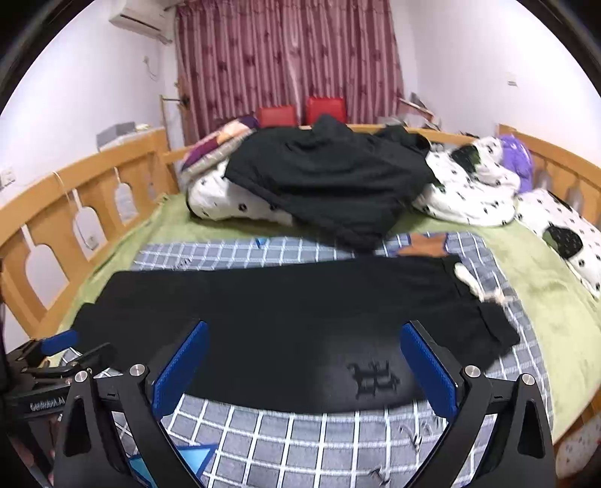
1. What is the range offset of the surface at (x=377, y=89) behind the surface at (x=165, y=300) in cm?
144.8 cm
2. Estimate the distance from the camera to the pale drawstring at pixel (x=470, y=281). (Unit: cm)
37.5 cm
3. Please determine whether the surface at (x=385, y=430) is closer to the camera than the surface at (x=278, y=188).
Yes
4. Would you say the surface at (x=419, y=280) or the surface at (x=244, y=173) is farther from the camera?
The surface at (x=244, y=173)
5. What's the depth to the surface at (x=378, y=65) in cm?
173.4 cm
